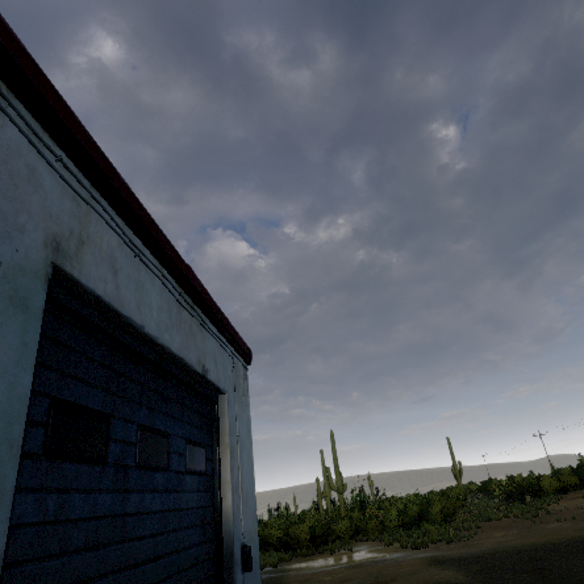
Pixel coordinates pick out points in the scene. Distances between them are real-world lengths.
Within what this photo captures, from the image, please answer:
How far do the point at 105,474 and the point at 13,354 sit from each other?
130 centimetres

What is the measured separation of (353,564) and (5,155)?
55.2 feet

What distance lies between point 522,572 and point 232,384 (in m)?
8.44

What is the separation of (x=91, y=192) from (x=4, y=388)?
1.52 metres

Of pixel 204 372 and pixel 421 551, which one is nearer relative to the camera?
pixel 204 372

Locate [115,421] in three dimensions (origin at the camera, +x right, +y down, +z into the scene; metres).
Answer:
(-1.30, 0.96, 3.22)

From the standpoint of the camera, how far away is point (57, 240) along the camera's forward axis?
102 inches

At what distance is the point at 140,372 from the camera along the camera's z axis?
374 cm

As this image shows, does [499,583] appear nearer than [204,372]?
No

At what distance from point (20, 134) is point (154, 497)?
2887 mm

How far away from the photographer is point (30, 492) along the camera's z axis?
230 centimetres

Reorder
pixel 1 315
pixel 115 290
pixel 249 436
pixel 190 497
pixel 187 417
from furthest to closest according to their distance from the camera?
pixel 249 436
pixel 187 417
pixel 190 497
pixel 115 290
pixel 1 315

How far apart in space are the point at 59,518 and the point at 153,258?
7.20 ft

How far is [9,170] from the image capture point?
2290mm

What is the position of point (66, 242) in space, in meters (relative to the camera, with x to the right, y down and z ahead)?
(-1.38, -0.30, 2.68)

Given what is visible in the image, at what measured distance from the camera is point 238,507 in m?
5.43

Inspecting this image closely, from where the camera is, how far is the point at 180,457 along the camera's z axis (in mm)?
4309

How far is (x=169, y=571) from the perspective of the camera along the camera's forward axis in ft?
12.0

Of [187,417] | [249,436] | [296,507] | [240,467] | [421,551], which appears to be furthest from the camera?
[296,507]

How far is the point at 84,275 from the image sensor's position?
2.82m

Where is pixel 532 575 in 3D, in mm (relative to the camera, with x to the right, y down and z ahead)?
(5202, 6130, 8808)

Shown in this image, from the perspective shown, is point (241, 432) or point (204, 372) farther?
point (241, 432)

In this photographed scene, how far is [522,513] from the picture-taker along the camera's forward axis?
22.0 meters
